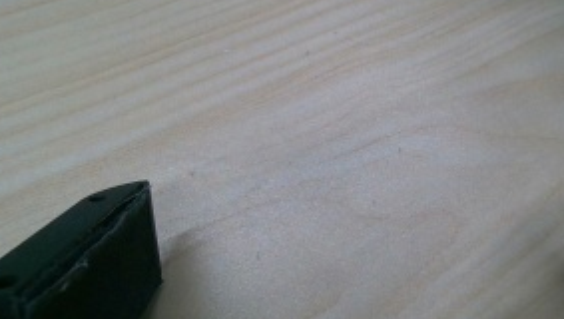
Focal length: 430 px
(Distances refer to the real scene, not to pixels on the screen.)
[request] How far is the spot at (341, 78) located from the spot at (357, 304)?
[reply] 5.5 centimetres
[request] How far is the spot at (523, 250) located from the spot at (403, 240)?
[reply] 2.4 centimetres
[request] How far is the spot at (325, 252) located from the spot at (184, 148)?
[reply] 4.2 centimetres
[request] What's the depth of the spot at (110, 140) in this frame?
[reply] 10.8 centimetres
